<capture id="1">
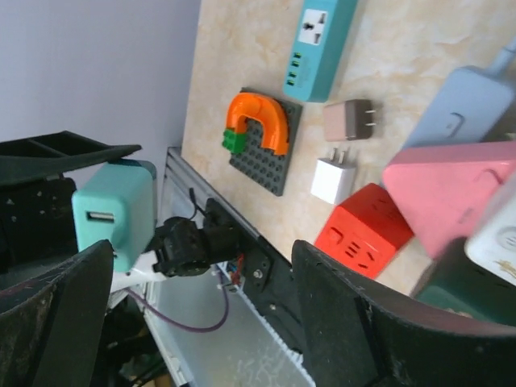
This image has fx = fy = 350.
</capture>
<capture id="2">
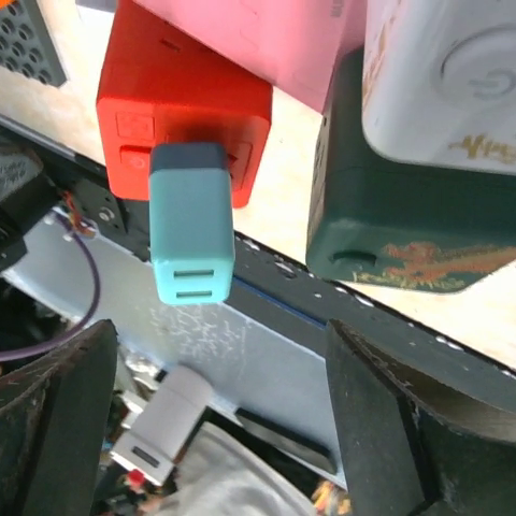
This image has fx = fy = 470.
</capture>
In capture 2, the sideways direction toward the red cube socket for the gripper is left.
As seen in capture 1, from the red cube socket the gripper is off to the left.
